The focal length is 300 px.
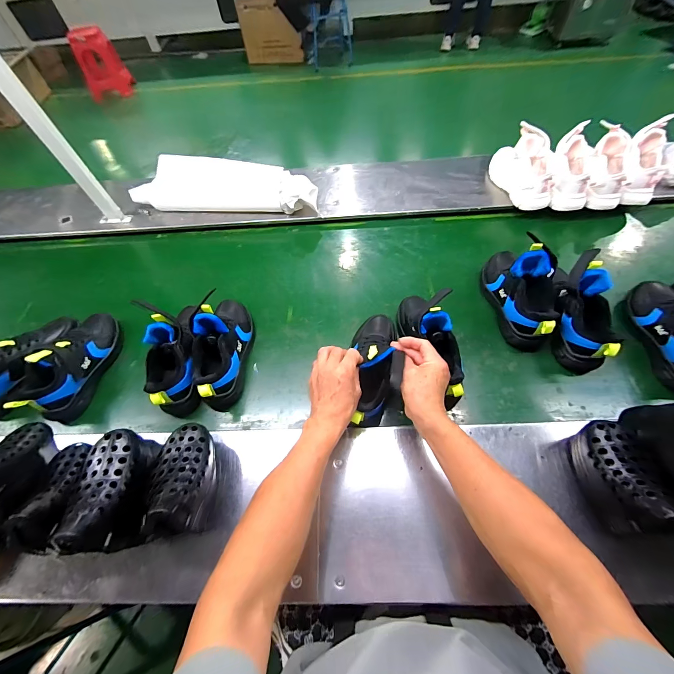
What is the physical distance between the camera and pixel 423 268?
29.67 inches

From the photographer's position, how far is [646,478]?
1.228ft

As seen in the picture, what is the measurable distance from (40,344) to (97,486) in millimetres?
420

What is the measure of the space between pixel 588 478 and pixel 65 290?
117.7cm

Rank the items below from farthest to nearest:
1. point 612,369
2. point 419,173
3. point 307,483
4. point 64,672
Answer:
point 64,672 → point 419,173 → point 612,369 → point 307,483

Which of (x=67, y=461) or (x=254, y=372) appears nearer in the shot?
(x=67, y=461)

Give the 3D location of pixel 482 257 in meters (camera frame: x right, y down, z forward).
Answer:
(0.355, -0.193, 0.731)

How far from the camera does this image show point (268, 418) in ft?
1.90

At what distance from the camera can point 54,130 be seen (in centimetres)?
64.7

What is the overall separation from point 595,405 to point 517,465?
0.712 feet

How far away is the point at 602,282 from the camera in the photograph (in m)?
0.56

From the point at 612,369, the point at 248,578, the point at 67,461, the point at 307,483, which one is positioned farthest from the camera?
the point at 612,369

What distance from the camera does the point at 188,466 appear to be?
41.7 centimetres

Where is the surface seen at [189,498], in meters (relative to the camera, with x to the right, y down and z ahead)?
(-0.192, 0.210, 0.391)

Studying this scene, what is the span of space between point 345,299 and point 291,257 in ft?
0.64

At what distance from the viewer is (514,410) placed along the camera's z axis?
56.6cm

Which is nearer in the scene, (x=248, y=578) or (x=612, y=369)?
(x=248, y=578)

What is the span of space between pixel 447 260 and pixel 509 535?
0.60 meters

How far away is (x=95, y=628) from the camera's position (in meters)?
1.02

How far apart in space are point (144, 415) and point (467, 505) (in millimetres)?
592

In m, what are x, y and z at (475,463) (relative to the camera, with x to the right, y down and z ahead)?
(0.168, 0.154, 0.366)

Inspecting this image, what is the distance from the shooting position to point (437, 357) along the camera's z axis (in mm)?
466

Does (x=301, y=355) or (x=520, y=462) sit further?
(x=301, y=355)
